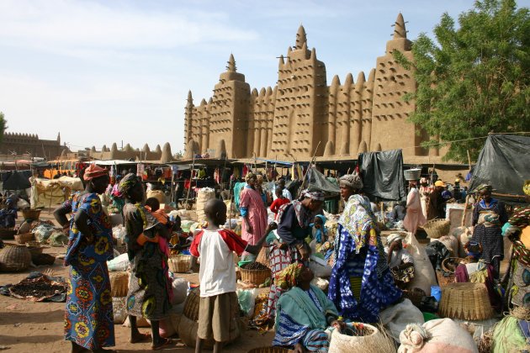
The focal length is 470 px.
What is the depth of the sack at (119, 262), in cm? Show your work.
Opposite edges: (107, 262), (129, 262)
Physical size ≈ 30.3 cm
Size in the image = 129 - 107 = 22 px
Depth = focal length * physical size / size in the image = 470 * 30.3 / 22 = 647.3 cm
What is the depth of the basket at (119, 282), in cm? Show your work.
Opposite edges: (119, 271), (119, 297)
Physical size ≈ 28.9 cm
Size in the image = 297 - 271 = 26 px
Depth = focal length * physical size / size in the image = 470 * 28.9 / 26 = 522.4 cm
